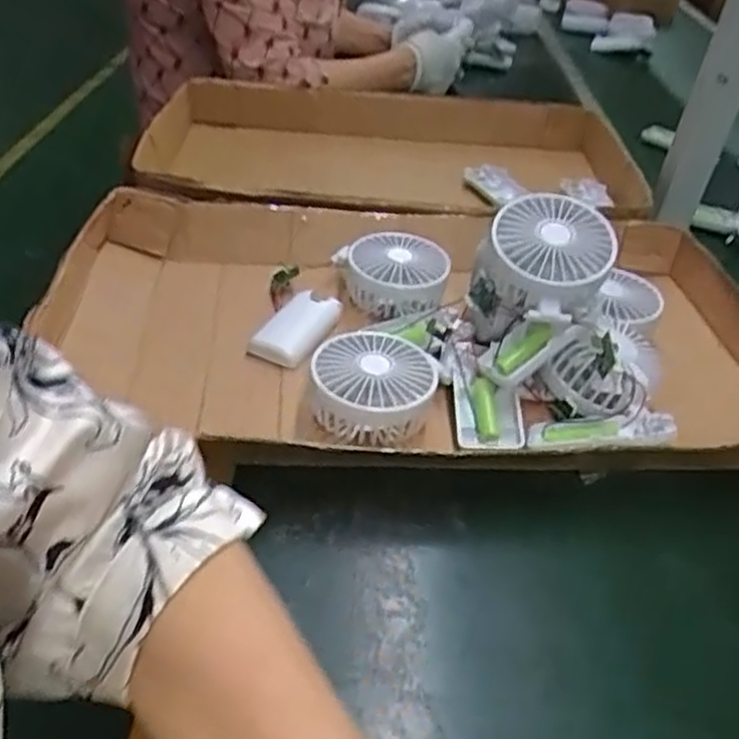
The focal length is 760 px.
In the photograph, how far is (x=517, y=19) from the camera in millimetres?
1428

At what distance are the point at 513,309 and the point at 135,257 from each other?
0.350 meters

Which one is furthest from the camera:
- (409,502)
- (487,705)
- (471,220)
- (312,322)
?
(471,220)

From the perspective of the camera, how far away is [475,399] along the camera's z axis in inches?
21.77

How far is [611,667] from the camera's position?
0.412 metres

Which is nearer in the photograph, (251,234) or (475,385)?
(475,385)

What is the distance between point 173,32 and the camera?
106.0 centimetres

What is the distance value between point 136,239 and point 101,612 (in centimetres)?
45.7

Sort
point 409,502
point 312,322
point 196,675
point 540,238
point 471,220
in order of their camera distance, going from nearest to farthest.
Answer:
point 196,675 → point 409,502 → point 540,238 → point 312,322 → point 471,220

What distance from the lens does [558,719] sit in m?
0.384

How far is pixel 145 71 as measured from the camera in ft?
3.719

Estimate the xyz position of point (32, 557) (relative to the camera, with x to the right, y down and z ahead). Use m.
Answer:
(-0.135, 0.075, 0.304)

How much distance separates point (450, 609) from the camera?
0.431 meters

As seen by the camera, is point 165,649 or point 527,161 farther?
point 527,161

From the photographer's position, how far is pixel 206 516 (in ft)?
1.043

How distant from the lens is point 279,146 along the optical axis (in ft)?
3.283

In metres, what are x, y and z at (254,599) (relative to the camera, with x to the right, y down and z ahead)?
(-0.045, 0.091, 0.299)

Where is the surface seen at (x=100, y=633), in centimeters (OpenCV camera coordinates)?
(-10.7, 10.5, 30.1)

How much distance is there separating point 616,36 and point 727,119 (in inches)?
33.72

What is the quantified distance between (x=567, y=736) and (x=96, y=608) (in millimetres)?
237

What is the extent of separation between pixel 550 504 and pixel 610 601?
0.269ft

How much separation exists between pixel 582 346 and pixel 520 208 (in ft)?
0.357

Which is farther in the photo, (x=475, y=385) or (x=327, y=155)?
(x=327, y=155)
